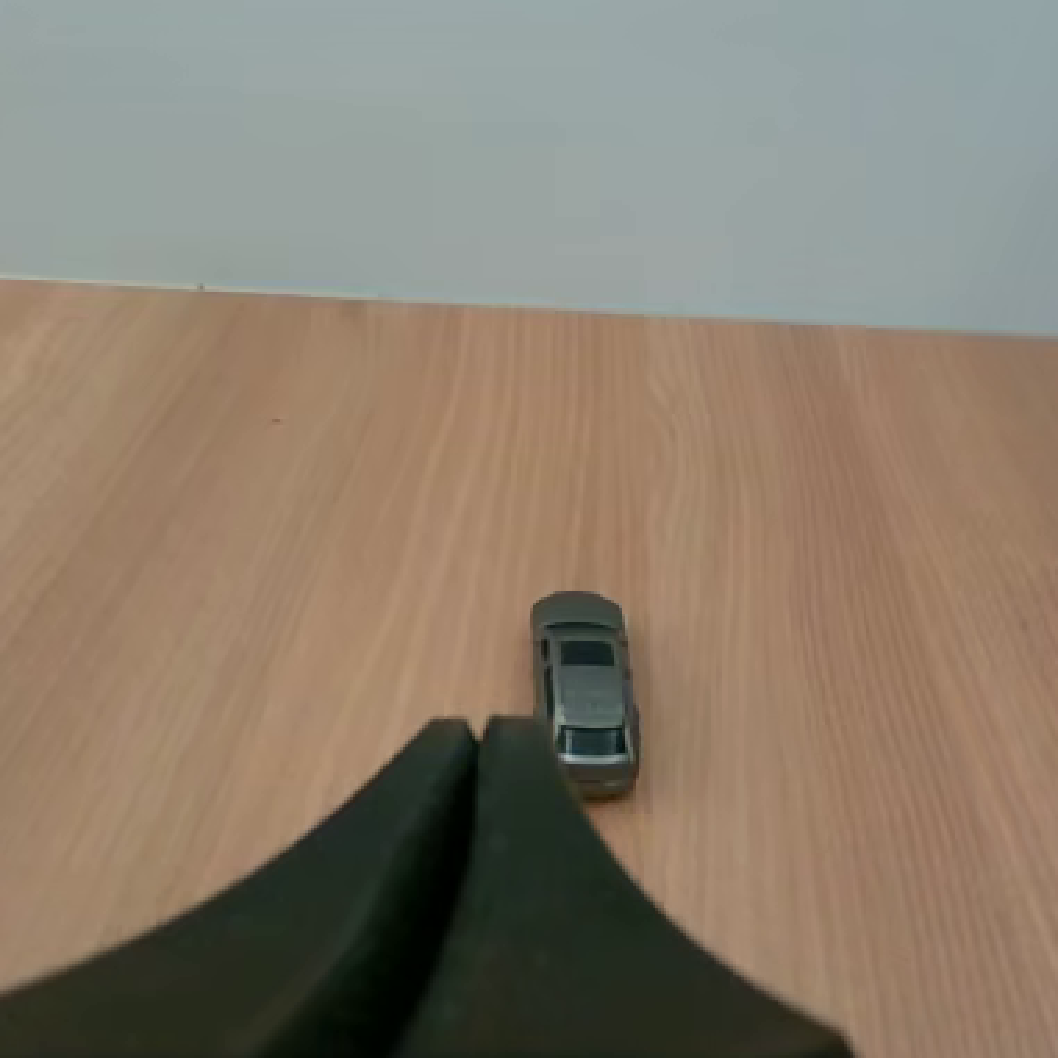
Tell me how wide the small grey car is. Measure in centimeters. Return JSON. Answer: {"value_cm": 2.5}
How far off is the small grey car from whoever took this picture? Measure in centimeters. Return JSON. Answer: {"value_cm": 27.0}
